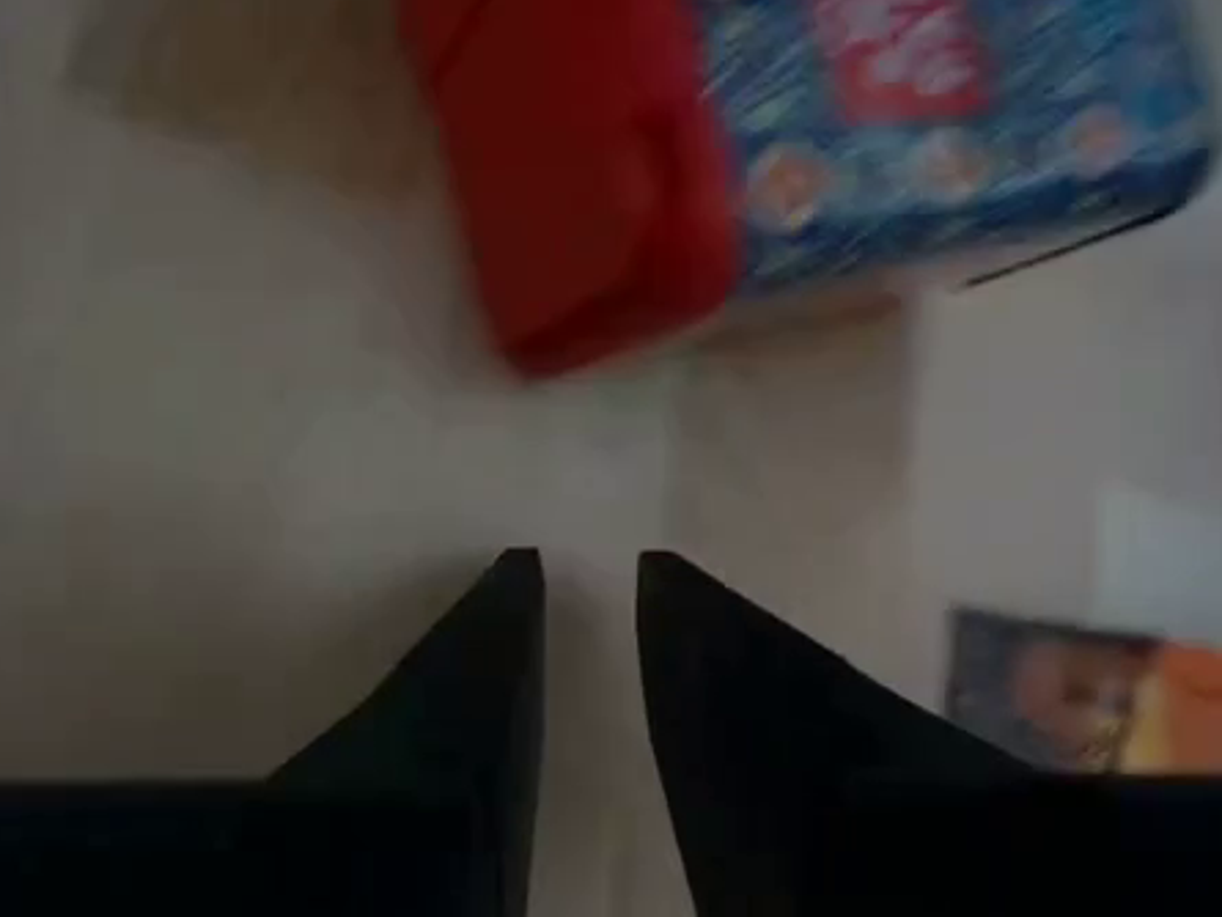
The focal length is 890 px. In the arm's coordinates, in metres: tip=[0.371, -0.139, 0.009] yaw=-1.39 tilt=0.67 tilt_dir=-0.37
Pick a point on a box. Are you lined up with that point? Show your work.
Box: at (808, 122)
Going straight down, the gripper lands at: (566, 587)
Error right in the picture ≈ 0.002 m
Error up in the picture ≈ 0.041 m
Picture right, in the arm's axes = (cos(yaw), sin(yaw)) = (cos(-1.39), sin(-1.39)) = (0.180, -0.984)
Picture up, in the arm's axes = (-sin(yaw), cos(yaw)) = (0.984, 0.180)
Move = error right × picture right + error up × picture up = 0.002 × (0.180, -0.984) + 0.041 × (0.984, 0.180) = (0.041, 0.005) m
New position = tip + move = (0.371, -0.139) + (0.041, 0.005) = (0.412, -0.134) m
Distance to move = √(0.041² + 0.005²) = 0.041 m
Lined up (within 0.02 m)? 0.041 ≥ 0.02, so no
